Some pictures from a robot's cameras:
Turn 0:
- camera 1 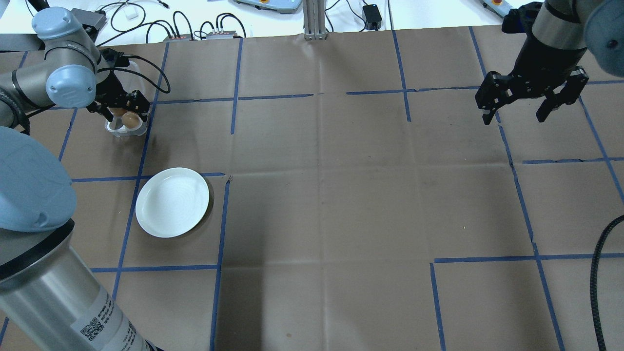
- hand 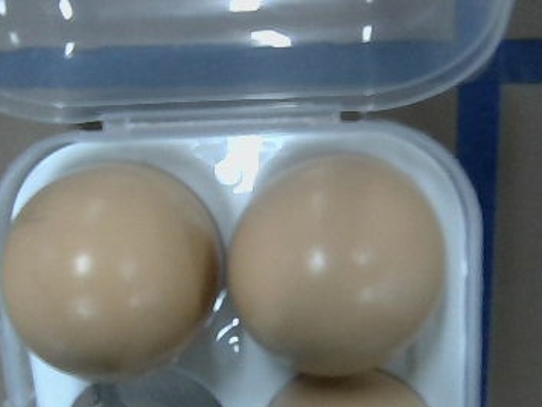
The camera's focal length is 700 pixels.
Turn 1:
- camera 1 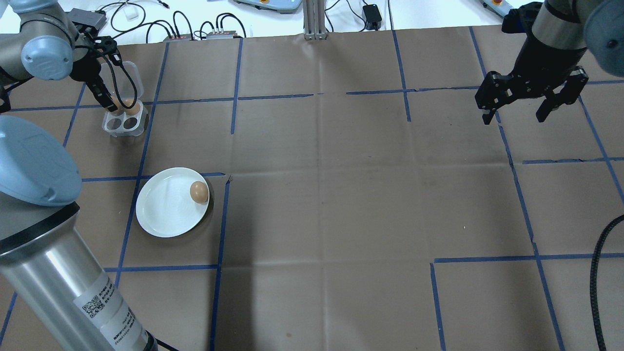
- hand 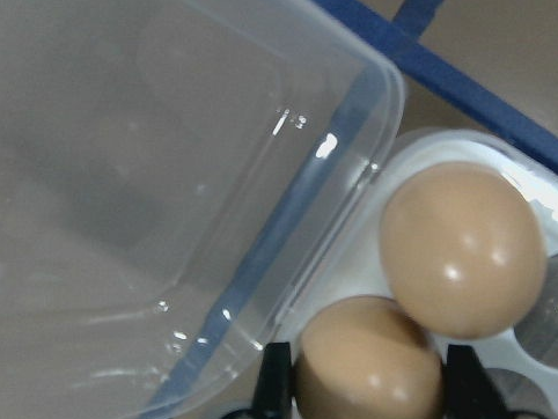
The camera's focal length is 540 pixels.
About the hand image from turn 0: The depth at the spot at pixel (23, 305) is 12.6 cm.
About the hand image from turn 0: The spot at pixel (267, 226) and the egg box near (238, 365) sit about 4.2 cm from each other.
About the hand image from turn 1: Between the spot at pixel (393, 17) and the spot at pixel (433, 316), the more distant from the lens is the spot at pixel (393, 17).
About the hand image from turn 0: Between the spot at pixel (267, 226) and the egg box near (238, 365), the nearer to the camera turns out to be the spot at pixel (267, 226).
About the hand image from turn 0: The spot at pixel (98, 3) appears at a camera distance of 17.5 cm.
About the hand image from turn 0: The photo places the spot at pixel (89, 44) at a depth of 17.7 cm.
